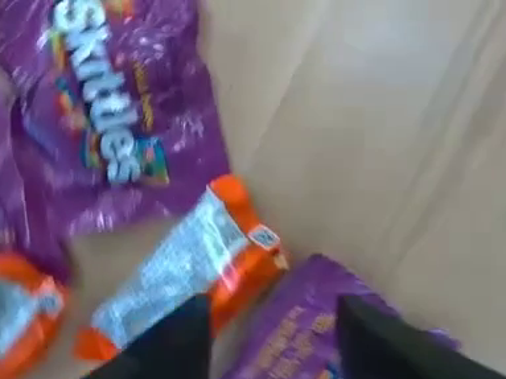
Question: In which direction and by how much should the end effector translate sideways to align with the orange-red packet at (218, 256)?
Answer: Left: 1.8 cm.

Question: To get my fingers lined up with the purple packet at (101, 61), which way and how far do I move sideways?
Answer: Left: 5.4 cm.

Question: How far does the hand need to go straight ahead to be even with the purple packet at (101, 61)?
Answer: About 4.7 cm.

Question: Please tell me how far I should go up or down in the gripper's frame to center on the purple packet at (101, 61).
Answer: Up: 6.3 cm.

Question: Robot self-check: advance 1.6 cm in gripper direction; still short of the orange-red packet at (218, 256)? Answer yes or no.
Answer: Yes.

